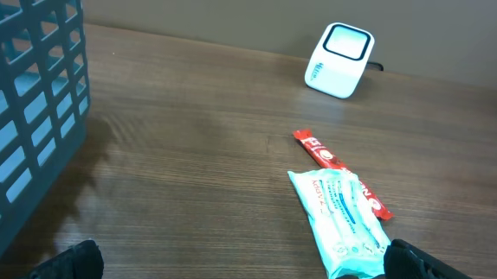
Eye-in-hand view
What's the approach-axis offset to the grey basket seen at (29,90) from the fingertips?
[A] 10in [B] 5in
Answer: [B] 5in
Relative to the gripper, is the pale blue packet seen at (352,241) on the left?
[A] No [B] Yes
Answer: [A] No
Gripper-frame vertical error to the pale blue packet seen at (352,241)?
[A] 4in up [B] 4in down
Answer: [B] 4in down
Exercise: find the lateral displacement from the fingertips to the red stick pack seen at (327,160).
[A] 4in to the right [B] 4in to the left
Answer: [A] 4in to the right
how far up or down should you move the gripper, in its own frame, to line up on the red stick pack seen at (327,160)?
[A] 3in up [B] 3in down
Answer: [B] 3in down
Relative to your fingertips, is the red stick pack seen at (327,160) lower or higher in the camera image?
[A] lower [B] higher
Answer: [B] higher
